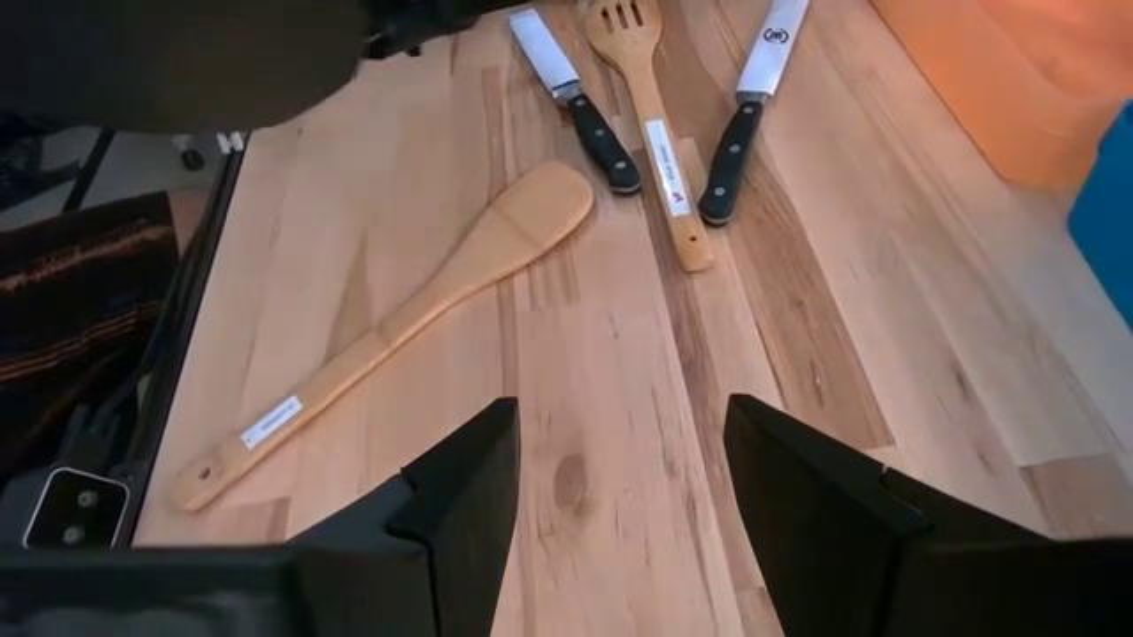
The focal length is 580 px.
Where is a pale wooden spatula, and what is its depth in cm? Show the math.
Position in the image: (533, 214)
Endpoints: (173, 502), (581, 176)
Size in pixels = √((581 − 173)² + (502 − 176)²) = 522 px
Physical size ≈ 31.4 cm
Depth = focal length × physical size / size in pixels = 580 × 31.4 / 522 = 34.9 cm
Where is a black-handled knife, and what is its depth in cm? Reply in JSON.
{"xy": [608, 153], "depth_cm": 38.3}
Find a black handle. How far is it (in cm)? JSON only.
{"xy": [730, 160], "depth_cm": 35.7}
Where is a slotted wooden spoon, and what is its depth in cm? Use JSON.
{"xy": [631, 38], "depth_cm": 45.3}
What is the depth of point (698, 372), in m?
0.305
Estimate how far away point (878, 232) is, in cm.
32.7
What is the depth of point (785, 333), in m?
0.307
